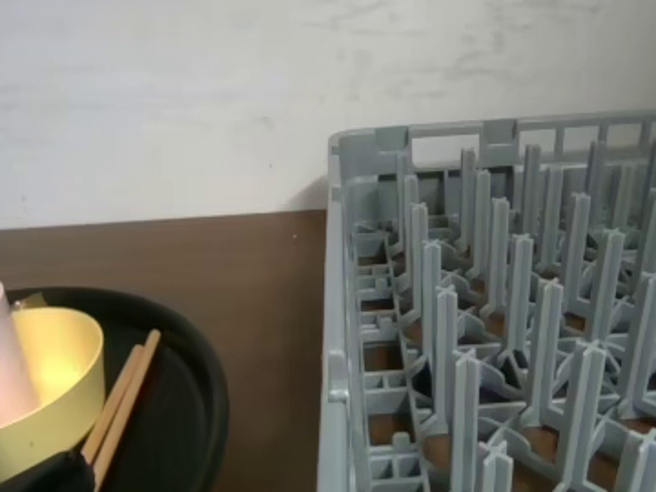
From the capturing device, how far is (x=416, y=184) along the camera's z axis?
520mm

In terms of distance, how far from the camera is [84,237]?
623 millimetres

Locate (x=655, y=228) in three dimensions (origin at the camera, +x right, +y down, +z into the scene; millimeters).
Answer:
(222, -12, 385)

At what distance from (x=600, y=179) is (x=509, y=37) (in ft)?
0.528

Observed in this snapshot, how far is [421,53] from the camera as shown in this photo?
1.843ft

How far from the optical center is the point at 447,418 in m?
0.312

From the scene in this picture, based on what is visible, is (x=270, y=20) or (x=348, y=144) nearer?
(x=348, y=144)

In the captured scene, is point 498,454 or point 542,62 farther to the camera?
point 542,62

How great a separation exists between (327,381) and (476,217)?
27.1 cm

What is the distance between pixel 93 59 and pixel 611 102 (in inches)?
19.76

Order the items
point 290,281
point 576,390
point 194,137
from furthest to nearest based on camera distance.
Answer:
point 194,137
point 290,281
point 576,390

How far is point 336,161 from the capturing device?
447mm

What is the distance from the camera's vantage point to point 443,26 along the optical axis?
55.0 centimetres

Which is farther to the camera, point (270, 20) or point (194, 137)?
point (194, 137)

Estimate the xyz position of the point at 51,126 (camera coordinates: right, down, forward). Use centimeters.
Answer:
(-27.1, -11.7, 60.8)

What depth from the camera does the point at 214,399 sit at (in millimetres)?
348

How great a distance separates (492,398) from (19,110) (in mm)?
524

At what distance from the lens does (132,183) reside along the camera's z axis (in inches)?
24.90

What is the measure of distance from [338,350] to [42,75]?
0.490 metres

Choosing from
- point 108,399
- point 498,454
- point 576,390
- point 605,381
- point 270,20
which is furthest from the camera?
point 270,20

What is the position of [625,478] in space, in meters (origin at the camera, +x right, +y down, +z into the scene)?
(0.108, 0.084, 0.203)

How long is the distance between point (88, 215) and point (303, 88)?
0.887ft

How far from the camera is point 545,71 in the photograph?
1.852 ft
